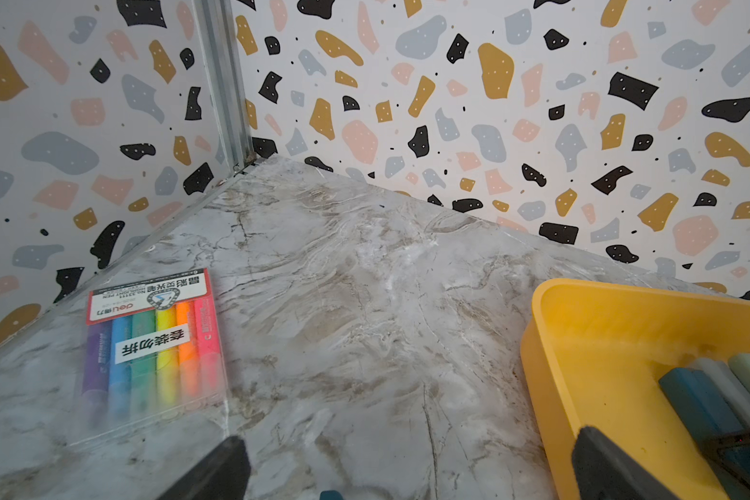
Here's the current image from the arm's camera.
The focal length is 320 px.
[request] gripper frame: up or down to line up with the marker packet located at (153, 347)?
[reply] down
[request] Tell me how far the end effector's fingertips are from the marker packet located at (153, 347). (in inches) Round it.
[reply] ~10 inches
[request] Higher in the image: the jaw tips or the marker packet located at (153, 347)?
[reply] the marker packet located at (153, 347)
